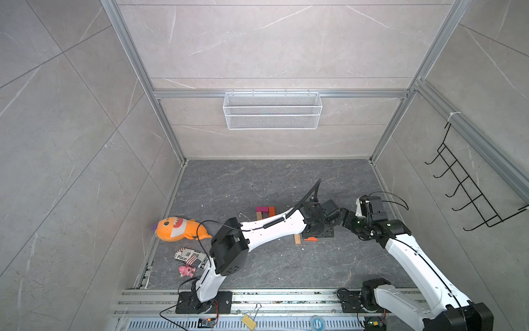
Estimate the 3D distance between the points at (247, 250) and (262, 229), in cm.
6.6
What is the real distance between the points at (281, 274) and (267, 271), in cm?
6.0
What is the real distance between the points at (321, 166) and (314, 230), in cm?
66.6
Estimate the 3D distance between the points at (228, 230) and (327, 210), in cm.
30.8
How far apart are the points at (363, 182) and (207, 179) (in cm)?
87.8
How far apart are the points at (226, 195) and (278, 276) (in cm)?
47.5
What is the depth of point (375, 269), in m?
0.831
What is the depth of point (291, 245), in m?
0.894
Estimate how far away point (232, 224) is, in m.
0.497
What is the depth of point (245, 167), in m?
1.191
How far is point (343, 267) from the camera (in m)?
0.839
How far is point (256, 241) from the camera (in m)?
0.475
